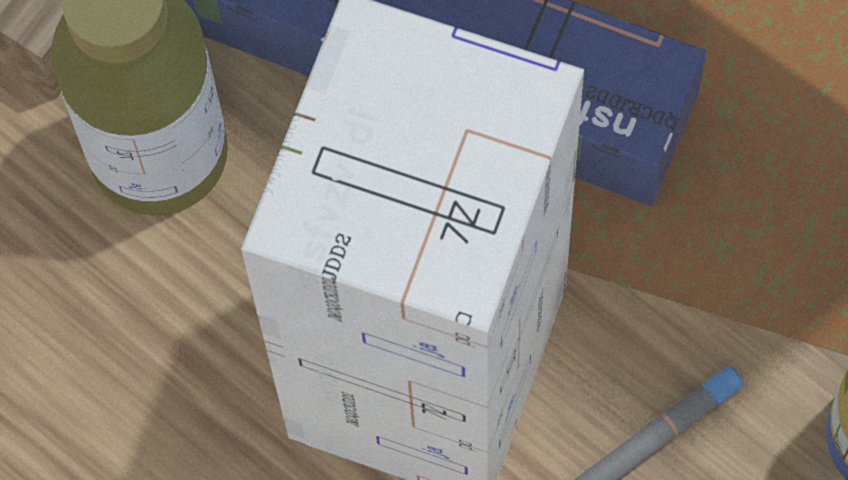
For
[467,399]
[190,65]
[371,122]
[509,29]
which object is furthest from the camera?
[509,29]

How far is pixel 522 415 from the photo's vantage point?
3.211ft

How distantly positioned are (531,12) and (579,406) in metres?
0.129

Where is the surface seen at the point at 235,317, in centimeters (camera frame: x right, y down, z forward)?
(-6.2, 2.6, 99.1)

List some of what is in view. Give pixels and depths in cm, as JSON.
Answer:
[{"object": "bottle", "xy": [141, 100], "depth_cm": 91.1}]

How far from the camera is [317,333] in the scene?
84.0cm

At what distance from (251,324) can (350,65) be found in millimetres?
205

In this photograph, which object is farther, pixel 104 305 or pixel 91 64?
pixel 104 305

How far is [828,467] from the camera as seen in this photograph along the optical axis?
97.1 centimetres

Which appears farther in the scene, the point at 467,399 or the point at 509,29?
the point at 509,29

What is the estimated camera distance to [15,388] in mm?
985

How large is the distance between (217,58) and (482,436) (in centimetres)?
20.1

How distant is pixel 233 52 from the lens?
1020mm

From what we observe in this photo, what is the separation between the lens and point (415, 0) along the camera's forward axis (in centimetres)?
98.1

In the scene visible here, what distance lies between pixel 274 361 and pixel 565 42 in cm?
16.1

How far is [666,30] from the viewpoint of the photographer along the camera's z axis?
1019 millimetres

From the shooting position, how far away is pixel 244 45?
3.323 feet

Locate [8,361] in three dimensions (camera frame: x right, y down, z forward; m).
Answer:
(-0.137, 0.040, 0.988)
